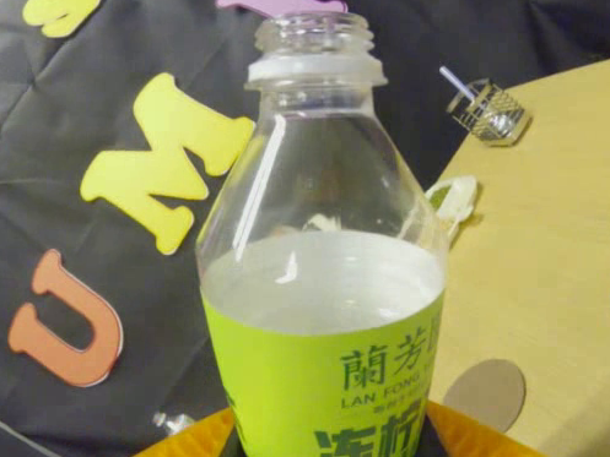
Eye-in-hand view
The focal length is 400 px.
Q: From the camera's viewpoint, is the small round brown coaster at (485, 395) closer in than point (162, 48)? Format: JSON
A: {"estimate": true}
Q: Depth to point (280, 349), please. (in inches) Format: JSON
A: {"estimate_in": 3.0}
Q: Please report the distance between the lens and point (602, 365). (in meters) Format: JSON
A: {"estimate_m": 0.208}
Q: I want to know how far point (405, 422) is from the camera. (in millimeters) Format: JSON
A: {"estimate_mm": 87}
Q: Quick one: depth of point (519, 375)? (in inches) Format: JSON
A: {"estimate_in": 10.9}
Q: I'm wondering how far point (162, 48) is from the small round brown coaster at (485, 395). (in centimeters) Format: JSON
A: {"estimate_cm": 91.6}
